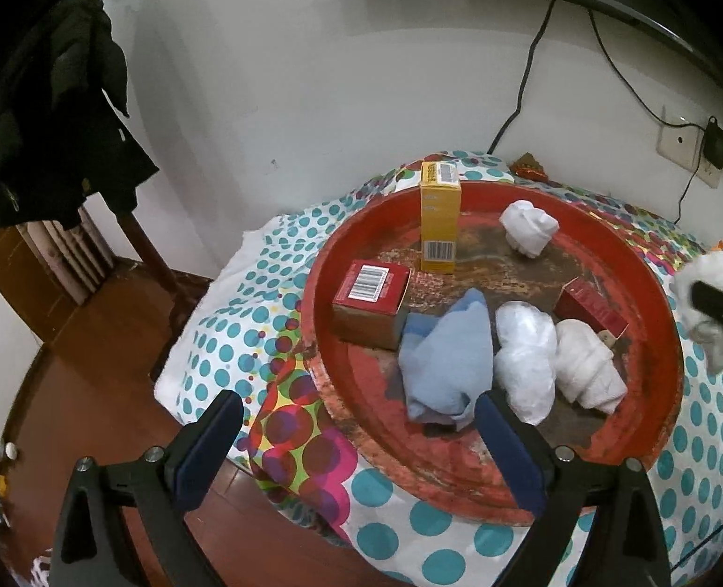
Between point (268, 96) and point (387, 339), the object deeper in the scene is point (268, 96).
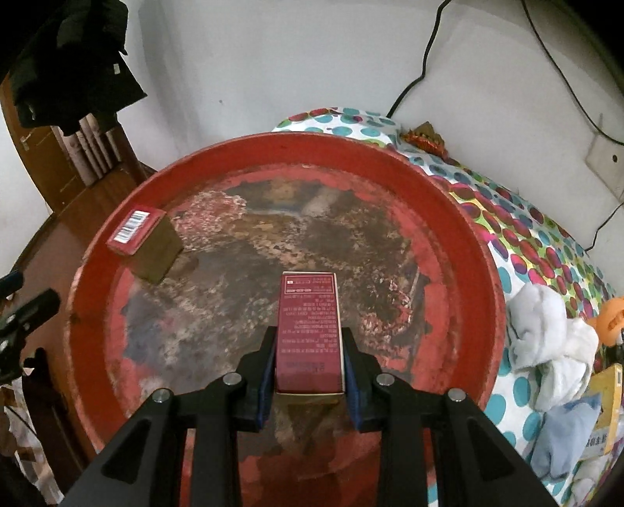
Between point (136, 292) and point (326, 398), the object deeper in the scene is point (136, 292).
